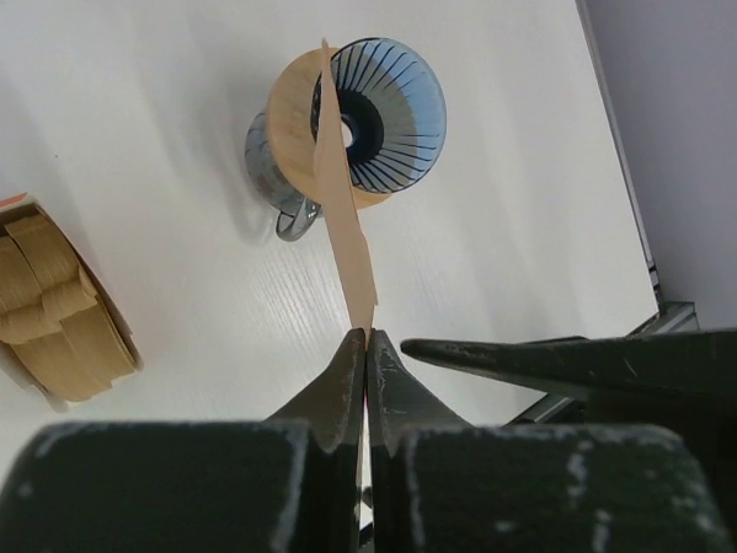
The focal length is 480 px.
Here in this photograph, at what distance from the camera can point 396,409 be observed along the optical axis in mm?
85

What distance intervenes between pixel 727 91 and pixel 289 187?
599 millimetres

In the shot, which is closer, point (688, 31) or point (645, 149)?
point (688, 31)

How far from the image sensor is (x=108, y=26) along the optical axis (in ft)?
1.264

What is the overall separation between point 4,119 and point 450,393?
466mm

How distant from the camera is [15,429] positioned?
0.344 metres

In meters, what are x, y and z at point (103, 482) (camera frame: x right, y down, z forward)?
(-0.018, 0.014, 0.032)

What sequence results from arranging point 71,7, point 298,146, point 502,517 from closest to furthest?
point 502,517, point 298,146, point 71,7

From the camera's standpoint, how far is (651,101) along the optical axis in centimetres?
69.4

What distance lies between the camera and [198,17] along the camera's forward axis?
41.7cm

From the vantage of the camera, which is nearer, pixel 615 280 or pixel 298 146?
pixel 298 146

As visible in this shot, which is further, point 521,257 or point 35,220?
point 521,257

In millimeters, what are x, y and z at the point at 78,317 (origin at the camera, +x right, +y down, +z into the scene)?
(-170, 24, 279)

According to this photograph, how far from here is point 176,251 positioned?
401 mm

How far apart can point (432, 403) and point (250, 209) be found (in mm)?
370

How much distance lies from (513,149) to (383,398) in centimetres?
55.1

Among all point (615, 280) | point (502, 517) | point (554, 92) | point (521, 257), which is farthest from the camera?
point (615, 280)

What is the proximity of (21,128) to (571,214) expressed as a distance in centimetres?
59.0

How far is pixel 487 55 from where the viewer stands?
571 millimetres

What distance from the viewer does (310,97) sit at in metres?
0.347

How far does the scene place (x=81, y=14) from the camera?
0.377 m

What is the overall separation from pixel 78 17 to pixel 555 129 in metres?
0.527

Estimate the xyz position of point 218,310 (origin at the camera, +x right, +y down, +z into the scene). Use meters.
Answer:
(-0.129, 0.029, 0.414)
